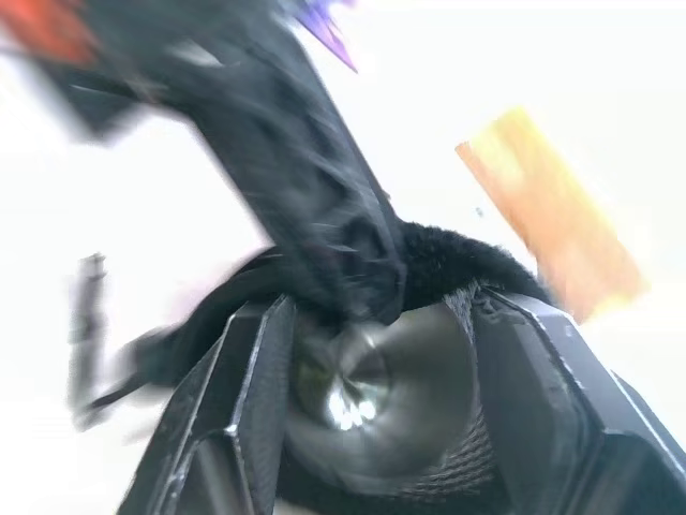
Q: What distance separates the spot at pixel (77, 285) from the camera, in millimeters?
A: Its depth is about 142 mm.
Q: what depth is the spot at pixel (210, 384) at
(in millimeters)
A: 63 mm or so.
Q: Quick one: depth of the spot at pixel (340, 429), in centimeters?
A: About 11.9 cm.
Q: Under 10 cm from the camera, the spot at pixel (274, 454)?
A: Yes
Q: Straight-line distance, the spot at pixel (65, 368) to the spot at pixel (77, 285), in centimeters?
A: Approximately 3.0 cm.
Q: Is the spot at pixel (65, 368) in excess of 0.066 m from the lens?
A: Yes
